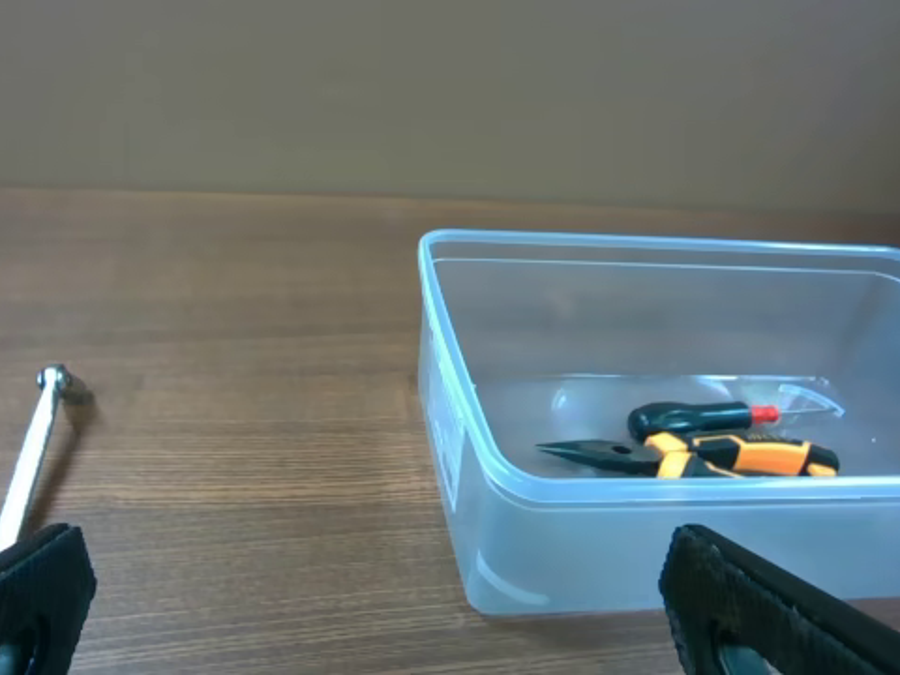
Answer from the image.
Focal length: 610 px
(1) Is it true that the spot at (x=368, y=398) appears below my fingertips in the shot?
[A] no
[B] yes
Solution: A
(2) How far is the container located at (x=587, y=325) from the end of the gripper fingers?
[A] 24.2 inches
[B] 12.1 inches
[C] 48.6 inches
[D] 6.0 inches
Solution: B
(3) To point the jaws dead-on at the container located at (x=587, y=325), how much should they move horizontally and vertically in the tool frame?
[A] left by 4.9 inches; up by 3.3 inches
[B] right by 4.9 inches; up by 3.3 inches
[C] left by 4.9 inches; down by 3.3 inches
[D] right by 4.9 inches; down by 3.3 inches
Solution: D
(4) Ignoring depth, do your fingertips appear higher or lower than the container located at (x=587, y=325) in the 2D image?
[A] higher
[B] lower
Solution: B
